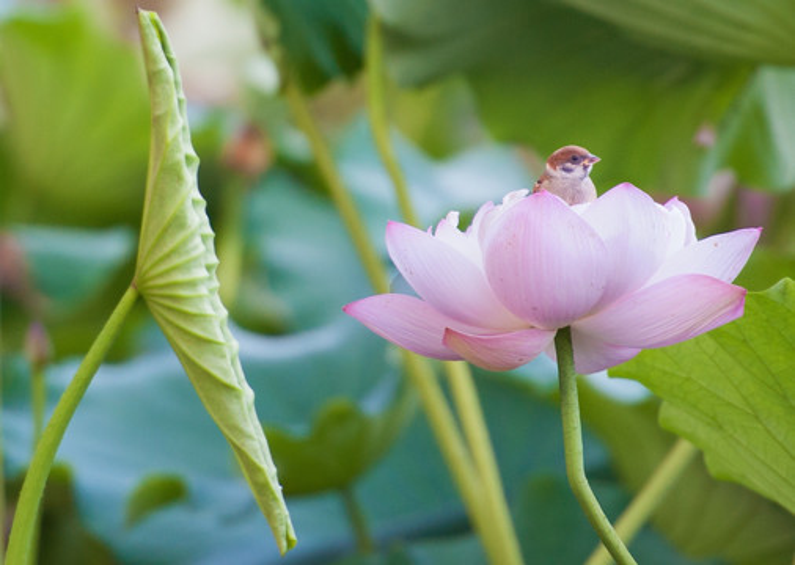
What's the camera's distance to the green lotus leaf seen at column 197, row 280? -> 85.8 centimetres
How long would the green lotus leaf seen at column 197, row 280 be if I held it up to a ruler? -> 32.7 centimetres
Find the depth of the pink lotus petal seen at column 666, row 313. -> 79.5 centimetres
